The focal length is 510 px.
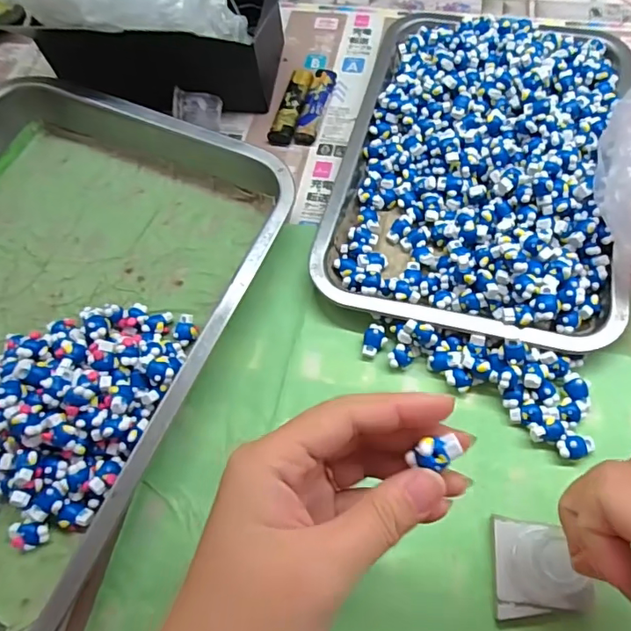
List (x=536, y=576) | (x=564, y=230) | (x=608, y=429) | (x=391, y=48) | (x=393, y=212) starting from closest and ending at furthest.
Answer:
(x=536, y=576), (x=608, y=429), (x=564, y=230), (x=393, y=212), (x=391, y=48)

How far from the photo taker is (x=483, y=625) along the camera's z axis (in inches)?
10.69

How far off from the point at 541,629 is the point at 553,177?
10.87 inches

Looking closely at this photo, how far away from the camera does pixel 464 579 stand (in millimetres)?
281

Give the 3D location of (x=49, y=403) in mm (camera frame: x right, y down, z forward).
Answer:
(-155, 51, 313)

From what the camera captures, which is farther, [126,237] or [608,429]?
[126,237]

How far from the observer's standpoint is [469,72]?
402 mm

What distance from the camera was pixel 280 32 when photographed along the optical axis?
0.49 meters

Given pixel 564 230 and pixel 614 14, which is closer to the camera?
pixel 564 230

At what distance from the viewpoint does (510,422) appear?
1.031 feet

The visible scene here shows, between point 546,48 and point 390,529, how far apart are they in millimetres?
402

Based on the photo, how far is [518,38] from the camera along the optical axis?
1.368ft

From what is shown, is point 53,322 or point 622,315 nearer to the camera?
point 622,315

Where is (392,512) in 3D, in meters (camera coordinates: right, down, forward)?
(0.029, 0.073, 0.193)

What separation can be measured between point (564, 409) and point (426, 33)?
13.77 inches

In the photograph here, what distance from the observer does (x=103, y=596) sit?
12.04 inches

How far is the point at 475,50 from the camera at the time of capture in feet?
1.37

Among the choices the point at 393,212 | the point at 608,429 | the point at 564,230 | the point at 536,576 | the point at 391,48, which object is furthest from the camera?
the point at 391,48

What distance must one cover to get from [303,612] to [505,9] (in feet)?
1.78

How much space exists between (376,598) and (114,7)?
423 mm

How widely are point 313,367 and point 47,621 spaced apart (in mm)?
191

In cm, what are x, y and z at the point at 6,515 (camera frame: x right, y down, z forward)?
(-18.5, 12.0, 32.6)

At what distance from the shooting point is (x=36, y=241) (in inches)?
15.87
